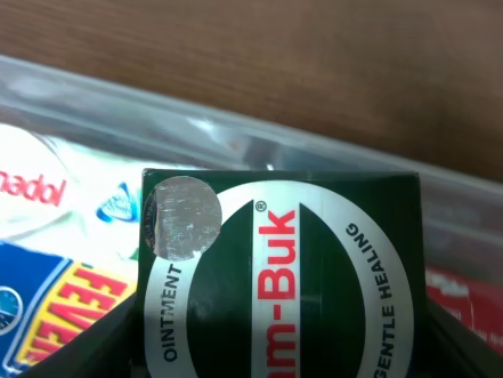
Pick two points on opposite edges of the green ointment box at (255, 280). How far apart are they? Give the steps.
True span ≈ 6.0 cm
Edges: (138, 280), (423, 280)
Span in the image = 423 - 138 = 285 px
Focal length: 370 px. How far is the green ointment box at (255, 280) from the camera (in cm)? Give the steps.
Depth = focal length · true span / span in the image = 370 · 6.0 / 285 = 7.8 cm
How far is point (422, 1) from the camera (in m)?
0.255
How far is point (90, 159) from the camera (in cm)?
15.3
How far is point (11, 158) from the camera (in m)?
0.154
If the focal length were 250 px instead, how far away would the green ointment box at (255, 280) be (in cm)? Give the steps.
Depth = focal length · true span / span in the image = 250 · 6.0 / 285 = 5.3 cm
